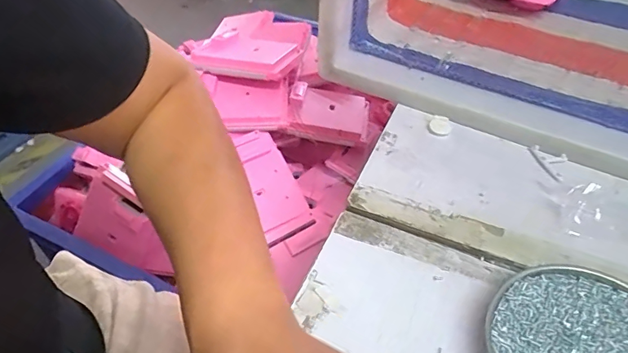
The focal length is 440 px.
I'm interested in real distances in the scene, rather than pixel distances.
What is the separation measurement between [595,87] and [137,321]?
52.4 cm

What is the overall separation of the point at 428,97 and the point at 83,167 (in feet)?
2.11

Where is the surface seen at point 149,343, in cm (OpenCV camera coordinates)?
(-13.4, 13.6, 36.3)

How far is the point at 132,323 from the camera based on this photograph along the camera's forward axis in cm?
37.6

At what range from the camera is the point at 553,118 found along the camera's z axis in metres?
0.45

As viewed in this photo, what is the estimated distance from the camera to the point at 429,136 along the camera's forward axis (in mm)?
461

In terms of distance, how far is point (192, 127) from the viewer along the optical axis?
1.037 ft

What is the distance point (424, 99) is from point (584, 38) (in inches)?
10.63

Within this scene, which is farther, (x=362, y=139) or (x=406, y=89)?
(x=362, y=139)

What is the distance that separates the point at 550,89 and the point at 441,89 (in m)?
0.12

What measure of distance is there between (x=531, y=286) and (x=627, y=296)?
6.6 cm

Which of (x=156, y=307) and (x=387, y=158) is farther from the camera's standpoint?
(x=387, y=158)

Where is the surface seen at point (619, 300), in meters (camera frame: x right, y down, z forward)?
(0.217, 0.088, 0.316)

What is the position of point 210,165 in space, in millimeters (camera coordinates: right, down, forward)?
(-71, -8, 307)

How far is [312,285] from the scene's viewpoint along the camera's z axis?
1.136ft

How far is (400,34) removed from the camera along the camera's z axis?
1.870ft

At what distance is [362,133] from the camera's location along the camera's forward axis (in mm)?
735

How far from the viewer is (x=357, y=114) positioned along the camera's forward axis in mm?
774

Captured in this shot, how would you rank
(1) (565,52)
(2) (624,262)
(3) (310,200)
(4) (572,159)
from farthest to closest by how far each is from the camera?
(3) (310,200), (1) (565,52), (4) (572,159), (2) (624,262)

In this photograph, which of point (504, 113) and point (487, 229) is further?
point (504, 113)

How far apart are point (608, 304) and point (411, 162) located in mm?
195

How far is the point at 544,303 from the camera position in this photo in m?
0.32

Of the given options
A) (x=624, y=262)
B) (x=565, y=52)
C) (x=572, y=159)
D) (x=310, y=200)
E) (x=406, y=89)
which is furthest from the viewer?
(x=310, y=200)
